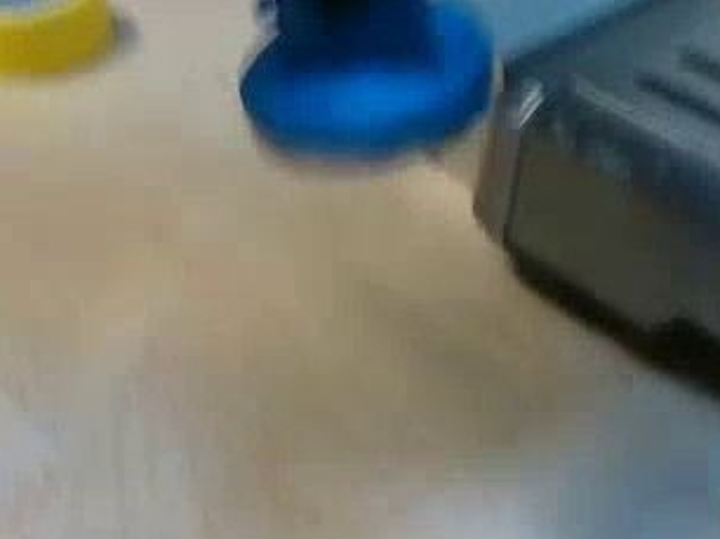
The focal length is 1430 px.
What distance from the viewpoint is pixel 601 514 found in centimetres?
34.4

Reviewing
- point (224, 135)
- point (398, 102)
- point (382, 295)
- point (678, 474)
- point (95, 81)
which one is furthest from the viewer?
point (95, 81)

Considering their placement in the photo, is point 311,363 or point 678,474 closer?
point 678,474

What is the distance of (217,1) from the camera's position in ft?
1.93

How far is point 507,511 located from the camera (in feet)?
1.14

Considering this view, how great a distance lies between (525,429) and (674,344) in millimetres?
50

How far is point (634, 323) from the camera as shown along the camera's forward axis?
0.38 meters

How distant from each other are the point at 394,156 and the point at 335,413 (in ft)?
0.40

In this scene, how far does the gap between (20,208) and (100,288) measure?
5.9cm

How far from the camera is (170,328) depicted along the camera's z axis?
423 millimetres

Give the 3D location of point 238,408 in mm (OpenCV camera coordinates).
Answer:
(-33, 38, 390)

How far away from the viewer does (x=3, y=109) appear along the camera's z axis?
537 millimetres

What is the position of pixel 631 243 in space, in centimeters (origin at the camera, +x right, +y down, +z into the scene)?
(6.9, -0.6, 36.6)

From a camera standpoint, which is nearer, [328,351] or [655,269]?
[655,269]

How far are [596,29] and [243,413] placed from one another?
0.15 metres

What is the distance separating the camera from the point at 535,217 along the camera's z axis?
39.6cm

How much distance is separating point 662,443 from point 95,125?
25.3 cm

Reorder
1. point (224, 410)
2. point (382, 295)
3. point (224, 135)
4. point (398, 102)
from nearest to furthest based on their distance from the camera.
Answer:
point (398, 102) < point (224, 410) < point (382, 295) < point (224, 135)

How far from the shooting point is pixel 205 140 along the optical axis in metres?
0.51

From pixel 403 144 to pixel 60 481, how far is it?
0.15 metres

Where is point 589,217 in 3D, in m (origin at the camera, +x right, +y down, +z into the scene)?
(0.060, -0.013, 0.377)

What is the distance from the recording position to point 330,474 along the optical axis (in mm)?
366

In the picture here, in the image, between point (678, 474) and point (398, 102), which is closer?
point (398, 102)
